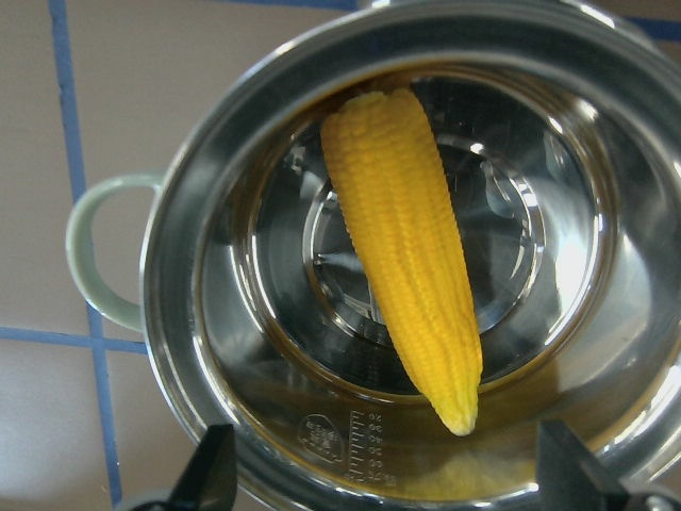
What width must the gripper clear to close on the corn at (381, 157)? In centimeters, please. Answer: Around 4.7 cm
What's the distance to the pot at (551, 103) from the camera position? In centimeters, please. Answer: Around 22.0 cm
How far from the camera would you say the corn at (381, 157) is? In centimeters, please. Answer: Around 20.5 cm
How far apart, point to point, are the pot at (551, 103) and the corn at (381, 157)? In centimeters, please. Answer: Around 8.4 cm
